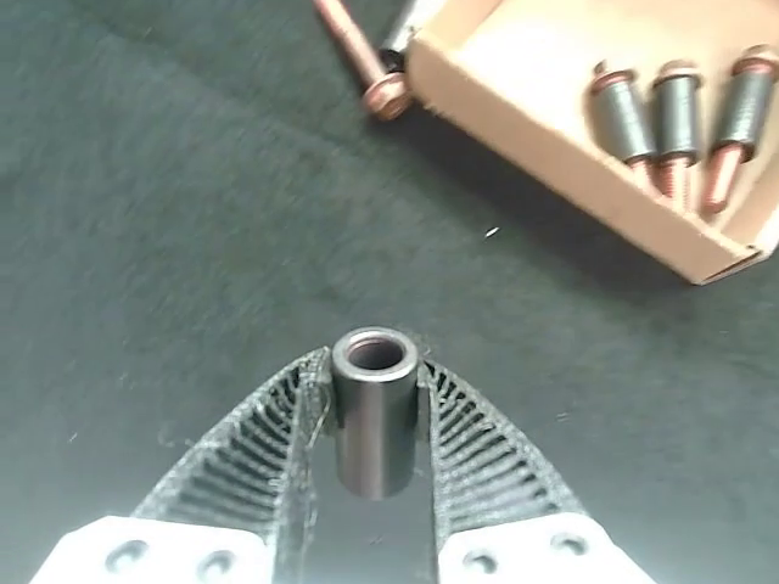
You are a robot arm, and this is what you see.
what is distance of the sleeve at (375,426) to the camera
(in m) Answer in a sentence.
The distance from the camera to the sleeve at (375,426) is 0.121 m.
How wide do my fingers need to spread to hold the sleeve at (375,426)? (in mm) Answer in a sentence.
A gripper closing on the sleeve at (375,426) needs an opening of about 18 mm.
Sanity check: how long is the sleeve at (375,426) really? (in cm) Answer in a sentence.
Judging from the image, the sleeve at (375,426) is about 4.2 cm long.
